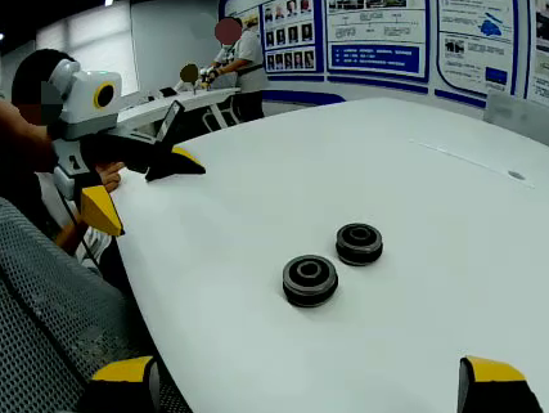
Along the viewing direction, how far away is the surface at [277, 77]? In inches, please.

131.1

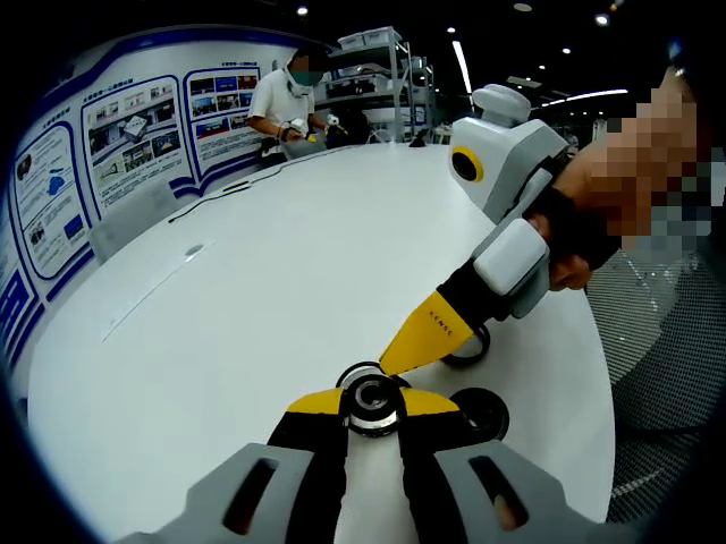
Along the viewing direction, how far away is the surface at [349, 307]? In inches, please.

8.7

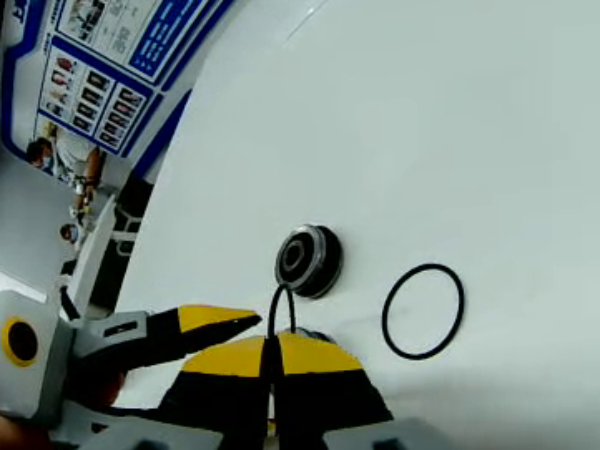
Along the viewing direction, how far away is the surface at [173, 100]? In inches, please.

107.2

